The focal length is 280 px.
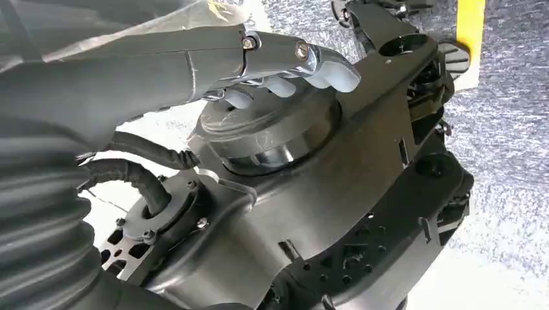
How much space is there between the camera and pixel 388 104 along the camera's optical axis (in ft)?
0.784

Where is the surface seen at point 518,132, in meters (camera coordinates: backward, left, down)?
(-0.673, -0.590, -0.059)

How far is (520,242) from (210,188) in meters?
1.137

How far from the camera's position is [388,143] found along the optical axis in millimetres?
252

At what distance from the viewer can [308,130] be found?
0.202 meters

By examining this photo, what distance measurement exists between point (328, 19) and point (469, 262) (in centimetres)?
109.2

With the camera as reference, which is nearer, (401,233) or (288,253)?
(288,253)

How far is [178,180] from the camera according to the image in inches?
9.37

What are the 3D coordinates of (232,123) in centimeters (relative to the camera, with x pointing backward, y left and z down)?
(-19.7, 3.3, -2.4)

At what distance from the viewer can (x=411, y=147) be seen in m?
0.282

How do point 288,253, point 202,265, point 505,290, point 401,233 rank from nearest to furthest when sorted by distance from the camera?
point 202,265 → point 288,253 → point 401,233 → point 505,290

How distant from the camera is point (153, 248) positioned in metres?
0.191

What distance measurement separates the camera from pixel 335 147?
0.704 feet

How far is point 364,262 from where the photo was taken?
0.315m

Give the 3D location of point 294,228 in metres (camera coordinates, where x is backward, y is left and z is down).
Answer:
(-0.227, -0.013, 0.059)

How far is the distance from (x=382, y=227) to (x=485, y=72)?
0.516 meters

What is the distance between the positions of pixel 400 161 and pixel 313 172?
115mm

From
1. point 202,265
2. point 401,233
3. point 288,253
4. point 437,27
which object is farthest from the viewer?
point 437,27

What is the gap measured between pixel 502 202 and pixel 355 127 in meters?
0.892

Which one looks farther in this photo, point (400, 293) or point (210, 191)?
point (400, 293)

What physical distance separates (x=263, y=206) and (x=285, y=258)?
0.065 meters

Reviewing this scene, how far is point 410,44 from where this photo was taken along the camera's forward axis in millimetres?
308

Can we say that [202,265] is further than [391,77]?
No
